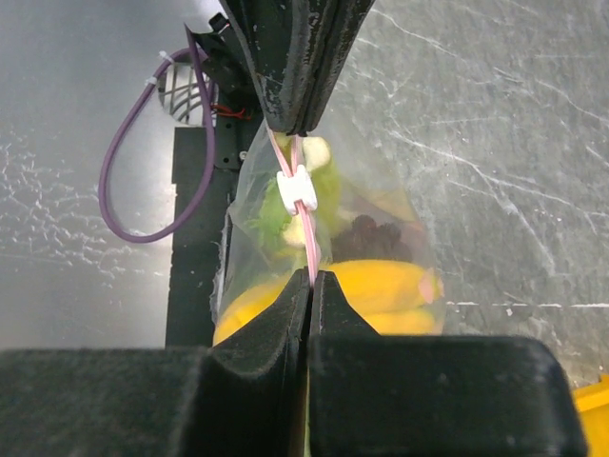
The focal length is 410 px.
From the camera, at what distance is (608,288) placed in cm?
45.5

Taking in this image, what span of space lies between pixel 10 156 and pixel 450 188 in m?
0.489

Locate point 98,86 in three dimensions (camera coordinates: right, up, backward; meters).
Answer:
(-0.231, 0.160, -0.479)

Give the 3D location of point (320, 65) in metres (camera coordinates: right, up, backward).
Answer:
(0.004, 0.044, -0.112)

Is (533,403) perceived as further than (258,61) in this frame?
No

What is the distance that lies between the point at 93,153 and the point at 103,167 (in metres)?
0.021

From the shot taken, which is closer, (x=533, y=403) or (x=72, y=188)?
(x=533, y=403)

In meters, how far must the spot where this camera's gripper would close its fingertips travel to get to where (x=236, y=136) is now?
0.346

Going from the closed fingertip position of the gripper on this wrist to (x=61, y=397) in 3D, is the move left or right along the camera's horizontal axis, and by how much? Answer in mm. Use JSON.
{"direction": "left", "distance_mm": 23}

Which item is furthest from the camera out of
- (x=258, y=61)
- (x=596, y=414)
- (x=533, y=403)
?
(x=596, y=414)

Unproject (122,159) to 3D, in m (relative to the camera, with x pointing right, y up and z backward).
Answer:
(-0.199, 0.076, -0.466)

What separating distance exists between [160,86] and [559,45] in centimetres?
49.6

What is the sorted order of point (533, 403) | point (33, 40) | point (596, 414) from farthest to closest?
point (33, 40), point (596, 414), point (533, 403)

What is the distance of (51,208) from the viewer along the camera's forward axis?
17.97 inches

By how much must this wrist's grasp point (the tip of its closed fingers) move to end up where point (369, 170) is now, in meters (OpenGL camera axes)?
(0.068, 0.082, -0.304)

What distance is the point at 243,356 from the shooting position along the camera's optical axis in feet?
0.243

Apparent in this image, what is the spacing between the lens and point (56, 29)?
48.9 cm

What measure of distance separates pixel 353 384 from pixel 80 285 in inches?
18.82

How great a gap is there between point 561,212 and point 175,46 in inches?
19.48

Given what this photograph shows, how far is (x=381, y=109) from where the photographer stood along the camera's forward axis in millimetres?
485

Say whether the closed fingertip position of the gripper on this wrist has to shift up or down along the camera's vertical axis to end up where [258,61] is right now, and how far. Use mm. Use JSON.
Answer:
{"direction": "up", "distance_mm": 67}

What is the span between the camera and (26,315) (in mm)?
439

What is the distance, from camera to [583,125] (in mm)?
487

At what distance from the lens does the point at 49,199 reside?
0.458 m

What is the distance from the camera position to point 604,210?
0.470 meters

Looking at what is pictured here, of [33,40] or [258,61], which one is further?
[33,40]

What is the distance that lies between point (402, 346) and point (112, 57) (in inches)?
21.42
